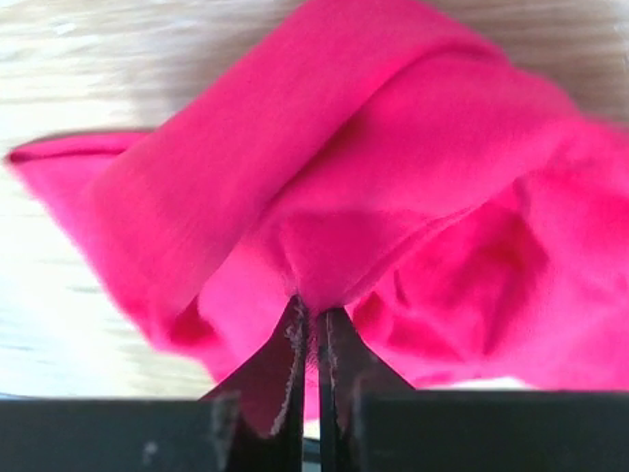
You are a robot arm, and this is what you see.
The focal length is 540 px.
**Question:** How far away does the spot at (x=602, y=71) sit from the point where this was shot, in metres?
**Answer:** ~0.153 metres

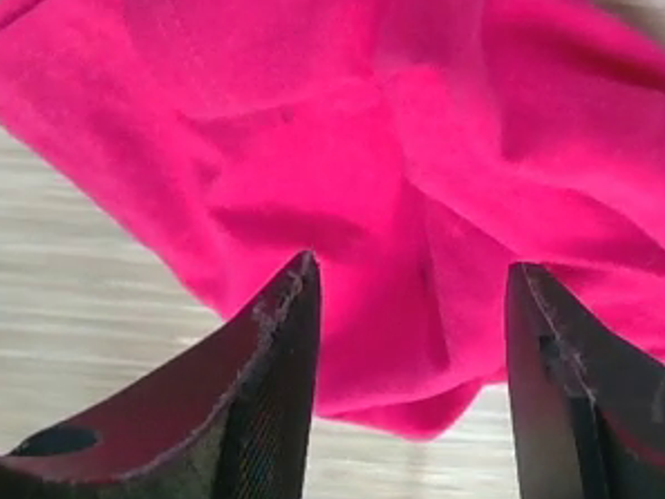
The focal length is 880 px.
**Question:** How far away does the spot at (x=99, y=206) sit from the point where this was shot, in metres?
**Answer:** ~0.313 metres

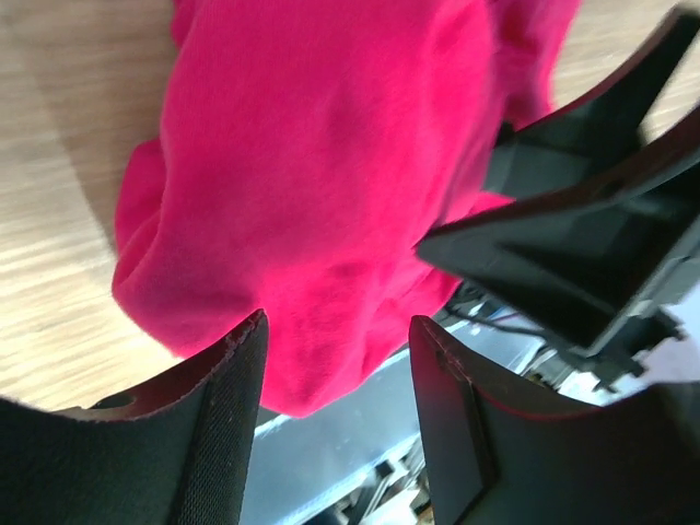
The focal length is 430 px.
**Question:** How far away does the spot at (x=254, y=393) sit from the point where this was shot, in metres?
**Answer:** ~0.120 metres

